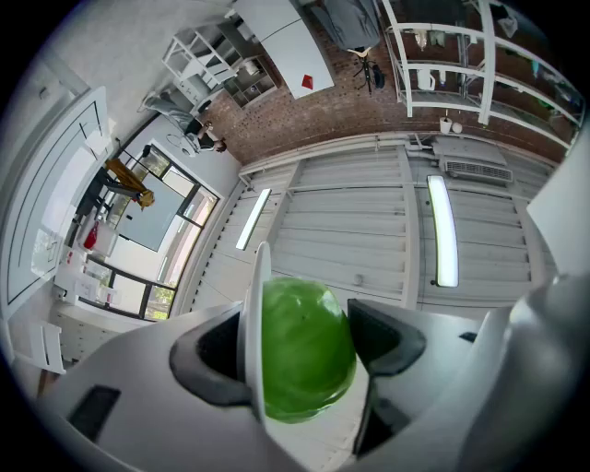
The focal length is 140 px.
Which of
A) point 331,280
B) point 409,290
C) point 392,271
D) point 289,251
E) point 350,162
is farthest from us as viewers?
point 350,162

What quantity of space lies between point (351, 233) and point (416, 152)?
1.650 metres

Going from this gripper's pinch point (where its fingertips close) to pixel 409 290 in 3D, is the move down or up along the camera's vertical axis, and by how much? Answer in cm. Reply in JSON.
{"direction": "down", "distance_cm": 43.9}

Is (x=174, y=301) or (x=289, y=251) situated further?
(x=174, y=301)

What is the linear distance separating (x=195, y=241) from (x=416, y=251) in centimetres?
414.4

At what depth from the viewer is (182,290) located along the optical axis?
2.521 meters

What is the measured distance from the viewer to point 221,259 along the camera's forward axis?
2715 millimetres

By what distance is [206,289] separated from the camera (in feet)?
8.339

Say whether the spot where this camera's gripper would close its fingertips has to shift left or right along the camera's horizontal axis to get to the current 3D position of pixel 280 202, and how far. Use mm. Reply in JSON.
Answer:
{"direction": "left", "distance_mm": 278}

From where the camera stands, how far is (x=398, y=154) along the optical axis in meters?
1.777

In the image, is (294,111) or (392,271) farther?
(294,111)

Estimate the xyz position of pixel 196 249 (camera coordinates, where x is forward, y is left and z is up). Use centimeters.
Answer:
(290.2, 237.3, -32.0)

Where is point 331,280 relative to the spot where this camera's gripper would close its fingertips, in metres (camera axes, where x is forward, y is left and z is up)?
(1.462, -0.400, -0.474)

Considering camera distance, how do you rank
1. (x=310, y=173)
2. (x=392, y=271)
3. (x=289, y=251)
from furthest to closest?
(x=310, y=173) → (x=289, y=251) → (x=392, y=271)

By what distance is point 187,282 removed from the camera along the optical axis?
2639 millimetres

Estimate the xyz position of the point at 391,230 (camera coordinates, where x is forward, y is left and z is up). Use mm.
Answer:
(1489, -1135, 60)

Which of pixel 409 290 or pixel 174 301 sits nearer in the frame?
pixel 409 290

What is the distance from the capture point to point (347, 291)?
4.700 ft

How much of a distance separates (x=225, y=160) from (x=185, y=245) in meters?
2.390

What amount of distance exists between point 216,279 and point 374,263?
279.3cm

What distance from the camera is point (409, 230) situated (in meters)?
1.222

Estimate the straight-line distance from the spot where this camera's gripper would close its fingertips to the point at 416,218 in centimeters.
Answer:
171.1

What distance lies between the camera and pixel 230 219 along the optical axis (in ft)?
10.782

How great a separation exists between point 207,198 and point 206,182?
1.481 ft

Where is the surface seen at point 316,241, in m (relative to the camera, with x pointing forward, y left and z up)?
(1.893, -0.273, -0.083)

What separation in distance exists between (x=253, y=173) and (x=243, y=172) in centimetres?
45.0

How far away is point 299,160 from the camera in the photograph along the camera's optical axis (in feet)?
8.757
